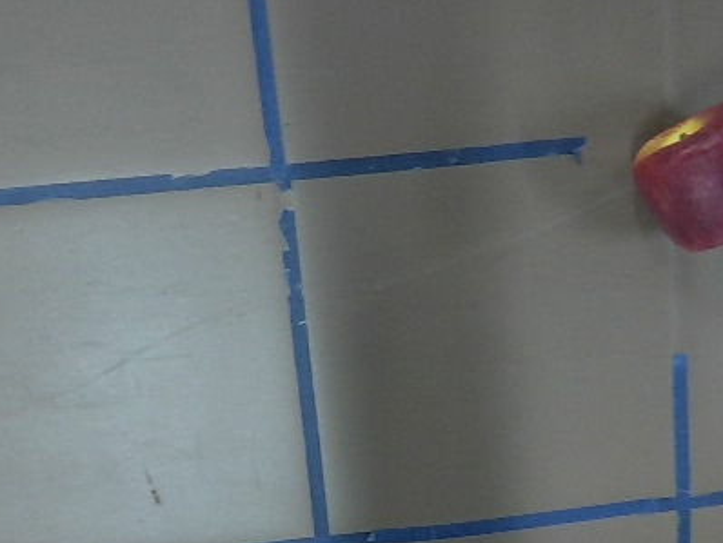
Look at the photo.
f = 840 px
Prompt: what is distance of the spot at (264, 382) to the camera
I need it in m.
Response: approx. 0.518 meters

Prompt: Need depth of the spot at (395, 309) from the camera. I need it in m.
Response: approx. 0.518 meters

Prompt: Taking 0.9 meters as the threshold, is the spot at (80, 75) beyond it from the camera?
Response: no

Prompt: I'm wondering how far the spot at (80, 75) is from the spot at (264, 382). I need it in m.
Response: approx. 0.208 meters

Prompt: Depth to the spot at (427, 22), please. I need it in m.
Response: approx. 0.497 meters

